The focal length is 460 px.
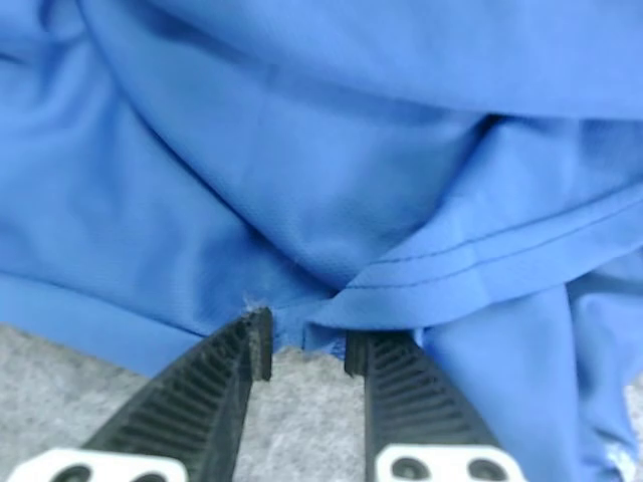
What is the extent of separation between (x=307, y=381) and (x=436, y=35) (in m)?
0.11

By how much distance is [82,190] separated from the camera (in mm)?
144

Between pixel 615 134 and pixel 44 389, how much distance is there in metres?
0.20

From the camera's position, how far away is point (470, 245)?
11.8cm

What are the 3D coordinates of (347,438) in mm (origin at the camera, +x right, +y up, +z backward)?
(11, -65, -147)

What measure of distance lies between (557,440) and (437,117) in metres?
0.09

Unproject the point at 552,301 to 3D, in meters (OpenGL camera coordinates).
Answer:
(0.061, -0.017, -0.118)

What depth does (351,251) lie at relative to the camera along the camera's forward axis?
12.8 cm

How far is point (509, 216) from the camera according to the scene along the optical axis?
0.397ft

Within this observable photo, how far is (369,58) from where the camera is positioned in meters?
0.12

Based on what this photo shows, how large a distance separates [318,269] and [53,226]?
84mm

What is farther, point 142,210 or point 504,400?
point 142,210

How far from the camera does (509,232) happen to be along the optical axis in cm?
12.0

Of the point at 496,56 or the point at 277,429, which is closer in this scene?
the point at 496,56

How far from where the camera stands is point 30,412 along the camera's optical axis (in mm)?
163

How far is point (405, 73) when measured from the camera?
11.7 centimetres

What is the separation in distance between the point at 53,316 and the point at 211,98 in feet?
0.27

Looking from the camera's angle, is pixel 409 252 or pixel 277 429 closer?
pixel 409 252

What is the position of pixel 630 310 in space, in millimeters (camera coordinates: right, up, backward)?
(84, -20, -121)

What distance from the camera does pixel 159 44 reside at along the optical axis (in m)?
0.14
